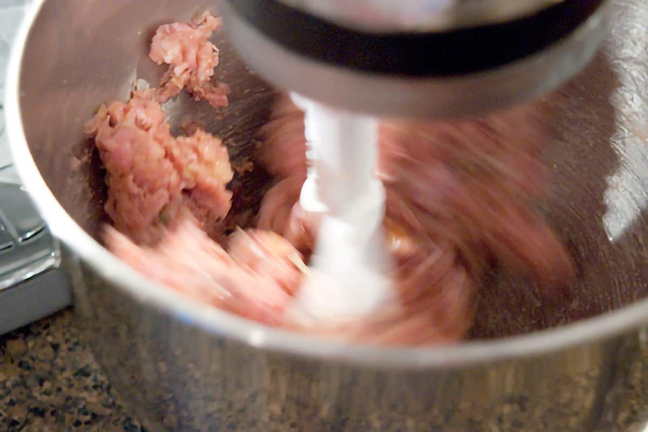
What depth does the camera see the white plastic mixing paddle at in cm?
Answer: 38.4
